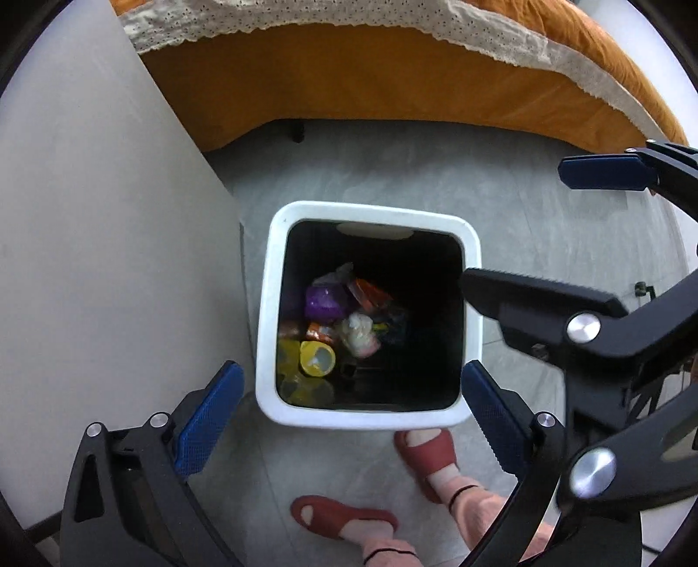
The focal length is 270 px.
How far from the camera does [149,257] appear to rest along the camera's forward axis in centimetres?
18.0

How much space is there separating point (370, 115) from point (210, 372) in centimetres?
52.9

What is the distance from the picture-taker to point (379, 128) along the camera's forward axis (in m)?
0.606

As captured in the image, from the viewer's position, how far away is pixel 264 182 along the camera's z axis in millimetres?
569

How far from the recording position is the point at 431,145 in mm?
606

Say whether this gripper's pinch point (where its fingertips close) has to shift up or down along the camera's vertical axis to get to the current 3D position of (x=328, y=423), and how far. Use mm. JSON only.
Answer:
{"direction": "down", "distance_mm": 81}

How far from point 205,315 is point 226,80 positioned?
36.1 centimetres

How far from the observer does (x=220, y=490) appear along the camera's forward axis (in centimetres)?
45.3

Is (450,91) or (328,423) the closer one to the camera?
(328,423)

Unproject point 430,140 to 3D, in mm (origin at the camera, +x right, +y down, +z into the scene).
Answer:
(216, -406, 609)

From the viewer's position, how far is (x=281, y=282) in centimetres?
24.0

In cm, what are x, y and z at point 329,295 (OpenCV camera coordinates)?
(-3.2, 0.5, 43.1)

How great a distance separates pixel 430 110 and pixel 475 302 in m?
0.535

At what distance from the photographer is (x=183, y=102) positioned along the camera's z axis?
0.972 ft

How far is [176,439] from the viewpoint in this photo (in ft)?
0.192

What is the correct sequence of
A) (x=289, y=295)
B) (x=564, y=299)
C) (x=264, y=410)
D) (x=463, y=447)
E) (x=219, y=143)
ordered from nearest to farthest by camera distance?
(x=564, y=299), (x=264, y=410), (x=289, y=295), (x=219, y=143), (x=463, y=447)

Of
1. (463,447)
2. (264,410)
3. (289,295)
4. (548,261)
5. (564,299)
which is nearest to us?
(564,299)

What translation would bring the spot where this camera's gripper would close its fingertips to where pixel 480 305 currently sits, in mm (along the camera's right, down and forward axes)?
(43, -31, -51)

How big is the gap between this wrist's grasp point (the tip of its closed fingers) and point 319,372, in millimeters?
315

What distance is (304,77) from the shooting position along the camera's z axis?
1.080 ft

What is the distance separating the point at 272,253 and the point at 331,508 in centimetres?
54.2

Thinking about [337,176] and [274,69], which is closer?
[274,69]

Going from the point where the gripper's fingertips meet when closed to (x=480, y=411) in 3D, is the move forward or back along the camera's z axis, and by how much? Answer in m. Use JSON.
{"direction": "back", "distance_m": 0.043}

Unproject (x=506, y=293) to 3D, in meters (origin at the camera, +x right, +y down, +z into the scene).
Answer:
(0.047, 0.000, 0.070)

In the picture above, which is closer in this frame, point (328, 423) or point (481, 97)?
point (328, 423)

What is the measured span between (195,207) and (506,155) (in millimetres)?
801

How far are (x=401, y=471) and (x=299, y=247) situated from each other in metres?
0.510
